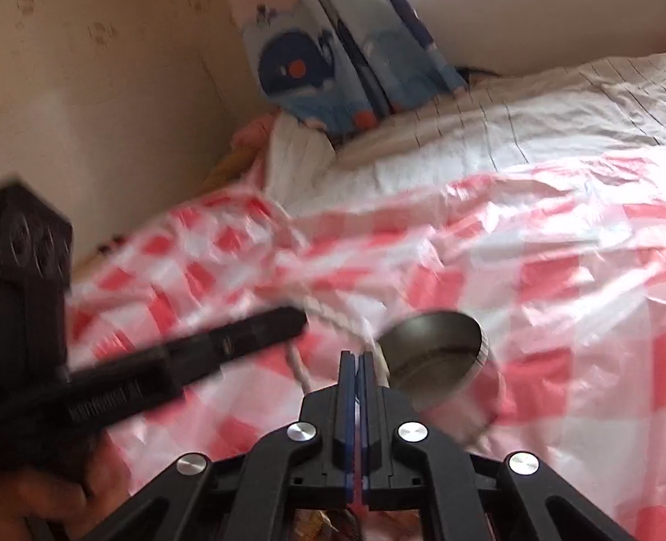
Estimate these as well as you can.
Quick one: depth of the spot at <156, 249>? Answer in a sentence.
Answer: The distance from the camera to the spot at <156, 249> is 545 millimeters.
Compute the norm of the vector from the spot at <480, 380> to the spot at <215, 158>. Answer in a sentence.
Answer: The Euclidean distance from the spot at <480, 380> to the spot at <215, 158> measures 1217 millimeters.
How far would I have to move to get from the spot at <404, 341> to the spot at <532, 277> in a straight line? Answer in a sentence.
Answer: The segment joining the spot at <404, 341> and the spot at <532, 277> has a length of 127 millimeters.
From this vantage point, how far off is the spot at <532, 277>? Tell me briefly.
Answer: The camera depth at the spot at <532, 277> is 269 millimeters.
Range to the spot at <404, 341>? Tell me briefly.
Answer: The depth of the spot at <404, 341> is 264 millimeters.
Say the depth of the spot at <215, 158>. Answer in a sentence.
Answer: The range from the camera to the spot at <215, 158> is 1183 millimeters.
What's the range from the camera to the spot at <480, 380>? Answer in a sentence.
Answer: From the viewpoint of this photo, the spot at <480, 380> is 185 millimeters away.
